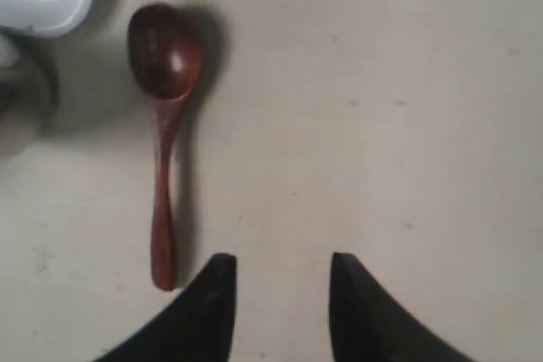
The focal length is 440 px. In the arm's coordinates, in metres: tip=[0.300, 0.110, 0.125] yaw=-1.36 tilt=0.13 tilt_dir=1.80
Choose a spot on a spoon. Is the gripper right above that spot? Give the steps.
Spoon: at (165, 49)
Spot straight below the gripper: (316, 139)
Offset right in the picture ≈ -0.079 m
Offset up in the picture ≈ 0.048 m
Picture right, in the arm's axes = (cos(yaw), sin(yaw)) = (cos(-1.36), sin(-1.36)) = (0.209, -0.978)
Picture up, in the arm's axes = (-sin(yaw), cos(yaw)) = (0.978, 0.209)
Move = offset right × picture right + offset up × picture up = -0.079 × (0.209, -0.978) + 0.048 × (0.978, 0.209) = (0.030, 0.087) m
Target = tip + move = (0.300, 0.110) + (0.030, 0.087) = (0.330, 0.197) m
Distance to move = √(0.030² + 0.087²) = 0.092 m
Lined up (within 0.02 m)? 0.092 ≥ 0.02, so no
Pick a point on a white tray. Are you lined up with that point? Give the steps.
White tray: at (45, 3)
Spot straight below the gripper: (316, 139)
Offset right in the picture ≈ -0.151 m
Offset up in the picture ≈ 0.067 m
Picture right, in the arm's axes = (cos(yaw), sin(yaw)) = (cos(-1.36), sin(-1.36)) = (0.209, -0.978)
Picture up, in the arm's axes = (-sin(yaw), cos(yaw)) = (0.978, 0.209)
Move = offset right × picture right + offset up × picture up = -0.151 × (0.209, -0.978) + 0.067 × (0.978, 0.209) = (0.034, 0.162) m
Target = tip + move = (0.300, 0.110) + (0.034, 0.162) = (0.334, 0.272) m
Distance to move = √(0.034² + 0.162²) = 0.166 m
Lined up (within 0.02 m)? 0.166 ≥ 0.02, so no
